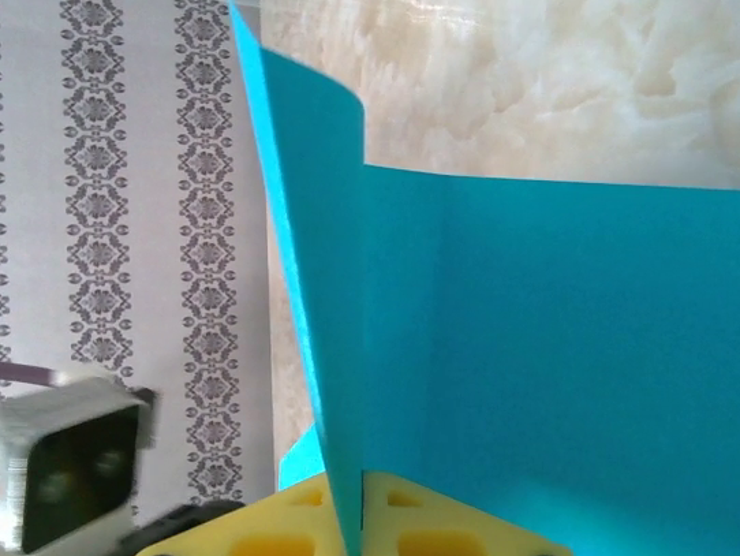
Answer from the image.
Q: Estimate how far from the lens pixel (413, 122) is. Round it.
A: approximately 31 centimeters
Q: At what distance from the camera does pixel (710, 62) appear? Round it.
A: approximately 15 centimeters
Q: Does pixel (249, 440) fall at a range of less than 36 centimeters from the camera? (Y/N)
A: N
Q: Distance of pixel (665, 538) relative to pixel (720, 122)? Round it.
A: approximately 11 centimeters
